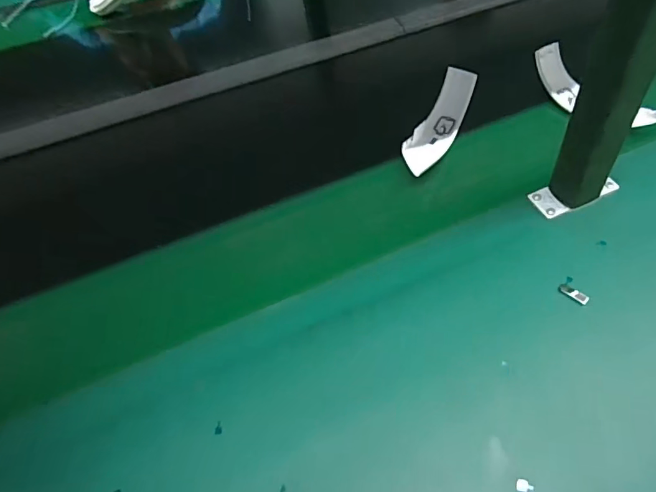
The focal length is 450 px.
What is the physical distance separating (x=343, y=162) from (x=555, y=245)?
682 mm

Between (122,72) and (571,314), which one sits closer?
(571,314)

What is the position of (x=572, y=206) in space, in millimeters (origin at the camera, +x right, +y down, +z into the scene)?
(269, -44, 466)

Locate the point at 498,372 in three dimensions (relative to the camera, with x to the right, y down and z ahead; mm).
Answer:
(151, 111, 375)

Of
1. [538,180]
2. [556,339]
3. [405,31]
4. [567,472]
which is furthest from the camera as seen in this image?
[405,31]

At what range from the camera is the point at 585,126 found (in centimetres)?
40.5

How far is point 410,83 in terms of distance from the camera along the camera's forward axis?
39.49 inches

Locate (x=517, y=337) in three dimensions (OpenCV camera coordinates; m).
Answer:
(0.174, 0.084, 0.390)

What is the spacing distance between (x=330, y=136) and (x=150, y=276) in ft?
2.02

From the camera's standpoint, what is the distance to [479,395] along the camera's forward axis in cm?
36.7

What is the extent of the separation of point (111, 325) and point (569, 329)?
1.496ft

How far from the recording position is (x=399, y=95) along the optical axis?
1.02m

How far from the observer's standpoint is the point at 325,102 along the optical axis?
1003 mm

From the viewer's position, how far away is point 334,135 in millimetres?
1041

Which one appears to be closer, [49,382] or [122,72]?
[49,382]

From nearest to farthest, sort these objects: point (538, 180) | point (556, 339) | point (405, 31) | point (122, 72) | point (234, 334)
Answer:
1. point (556, 339)
2. point (234, 334)
3. point (538, 180)
4. point (405, 31)
5. point (122, 72)

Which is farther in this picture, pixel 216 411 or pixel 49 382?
pixel 49 382

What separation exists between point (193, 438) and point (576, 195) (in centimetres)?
43.8

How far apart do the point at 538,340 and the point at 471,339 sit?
0.06 meters

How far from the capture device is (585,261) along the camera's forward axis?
0.43 metres

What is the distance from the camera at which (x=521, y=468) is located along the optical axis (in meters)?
0.33

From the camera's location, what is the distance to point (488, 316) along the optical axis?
40.6cm

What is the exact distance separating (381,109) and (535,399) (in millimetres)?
803
